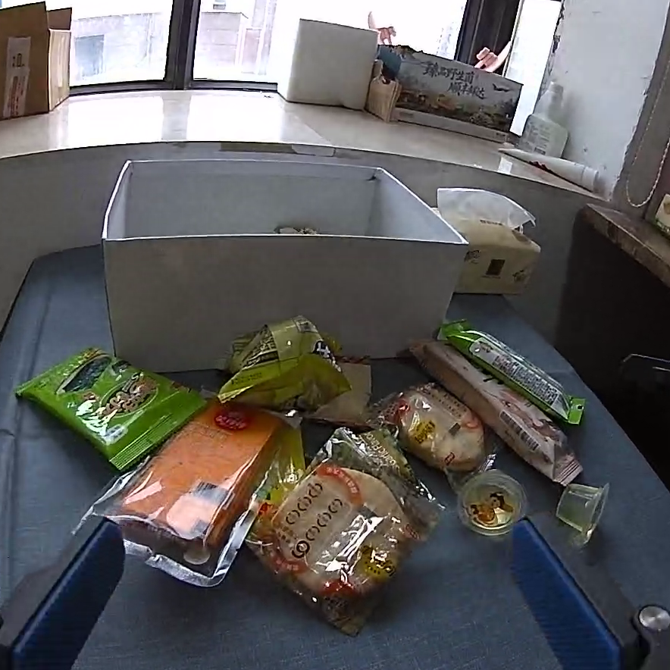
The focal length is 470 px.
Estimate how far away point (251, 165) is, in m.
0.458
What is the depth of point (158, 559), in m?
0.200
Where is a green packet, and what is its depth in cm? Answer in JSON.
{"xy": [123, 408], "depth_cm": 28.7}
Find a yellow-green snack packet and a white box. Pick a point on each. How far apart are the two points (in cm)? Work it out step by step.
Yellow-green snack packet: pixel (283, 367), depth ≈ 30.5 cm
White box: pixel (199, 267), depth ≈ 31.0 cm
Gap in the image plane ≈ 9.2 cm
Depth gap = 31.0 - 30.5 = 0.5 cm
Total distance = √(gap in the image plane² + depth gap²) = √(9.2² + 0.5²) = 9.2 cm
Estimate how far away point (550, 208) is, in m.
0.667
